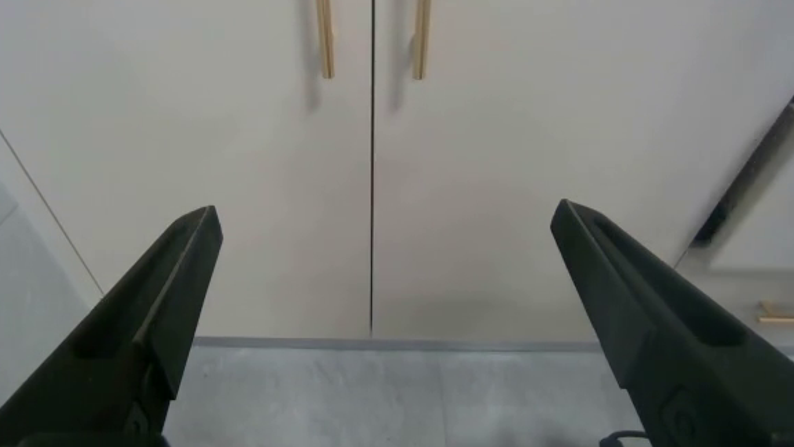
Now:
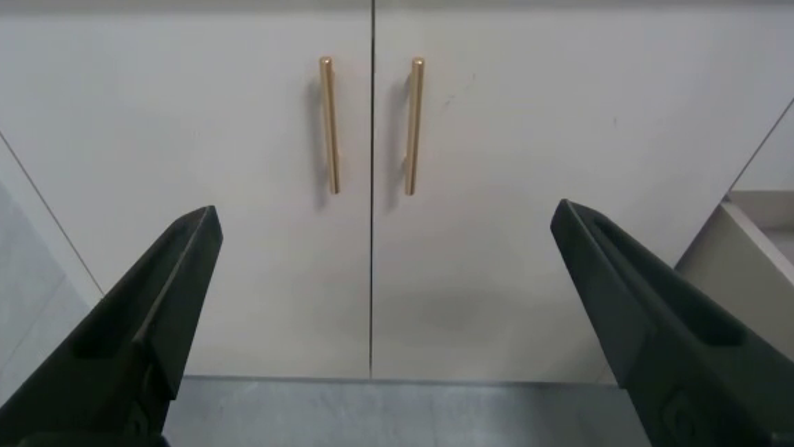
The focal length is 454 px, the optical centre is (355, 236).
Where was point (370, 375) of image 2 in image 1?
[369, 336]
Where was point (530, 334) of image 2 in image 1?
[552, 278]
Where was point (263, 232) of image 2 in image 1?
[243, 139]
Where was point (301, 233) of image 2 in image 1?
[287, 140]
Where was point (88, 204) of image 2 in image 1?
[36, 106]
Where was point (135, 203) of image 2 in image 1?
[91, 102]
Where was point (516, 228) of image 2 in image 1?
[542, 131]
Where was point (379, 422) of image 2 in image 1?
[381, 390]
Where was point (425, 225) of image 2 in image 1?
[434, 127]
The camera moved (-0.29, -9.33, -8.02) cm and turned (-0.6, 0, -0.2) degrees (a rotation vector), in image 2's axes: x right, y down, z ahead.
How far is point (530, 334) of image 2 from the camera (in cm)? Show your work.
Match in image 1: (552, 278)
Lens distortion: small
Corrected for the turn = (552, 278) rotated by (0.6, 0, 0.2) degrees = (552, 274)
Parallax in y = 274 − 334 = -60 px
Pixels from centre = 274 − 236 = 38 px
Depth = (focal length × move down − pixels from centre × move ahead) / parallax = (454 × (-9.33) − 38 × (-8.02)) / (-60) = (-4235.82 − (-304.76)) / (-60) = -3931.06 / (-60) = 65.5 cm
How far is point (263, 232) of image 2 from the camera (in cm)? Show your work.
Match in image 1: (243, 139)
Lens distortion: small
Corrected for the turn = (243, 139) rotated by (0.6, 0, 0.2) degrees = (243, 134)
Parallax in y = 134 − 232 = -98 px
Pixels from centre = 134 − 236 = -102 px
Depth = (focal length × move down − pixels from centre × move ahead) / parallax = (454 × (-9.33) − (-102) × (-8.02)) / (-98) = (-4235.82 − 818.04) / (-98) = -5053.86 / (-98) = 51.6 cm
